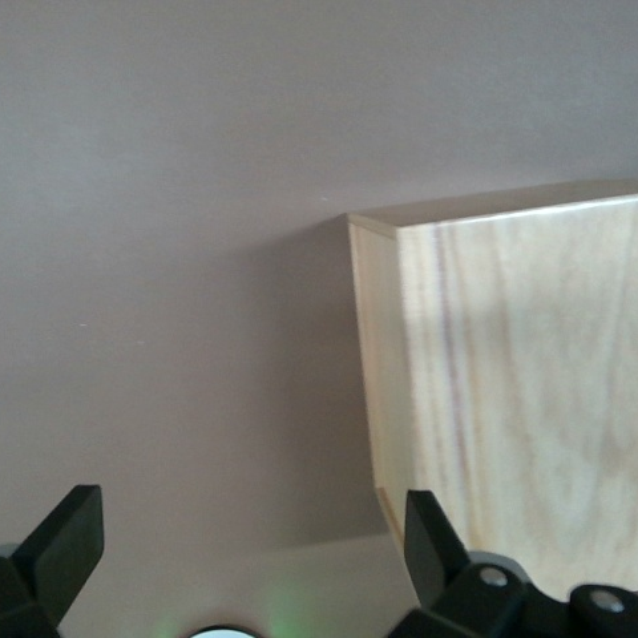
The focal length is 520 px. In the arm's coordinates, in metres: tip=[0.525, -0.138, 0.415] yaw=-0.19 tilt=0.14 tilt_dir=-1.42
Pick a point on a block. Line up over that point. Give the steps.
Block: at (532, 319)
Where the gripper would land: (259, 297)
Gap right in the picture ≈ 0.201 m
Gap up in the picture ≈ 0.014 m, ignoring height (the point only appears below the landing spot because of the viewpoint)
Picture right, in the arm's axes = (cos(yaw), sin(yaw)) = (cos(-0.19), sin(-0.19)) = (0.982, -0.189)
Picture up, in the arm's axes = (-sin(yaw), cos(yaw)) = (0.189, 0.982)
Move = gap right × picture right + gap up × picture up = 0.201 × (0.982, -0.189) + 0.014 × (0.189, 0.982) = (0.200, -0.024) m
Goal = tip + move = (0.525, -0.138) + (0.200, -0.024) = (0.725, -0.162) m
Length of the move = √(0.200² + (-0.024)²) = 0.201 m
Already lined up (within 0.02 m)? 0.201 ≥ 0.02, so no
